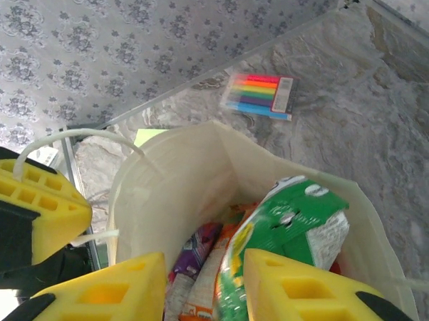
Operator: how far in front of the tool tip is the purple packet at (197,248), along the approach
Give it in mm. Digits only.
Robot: 175
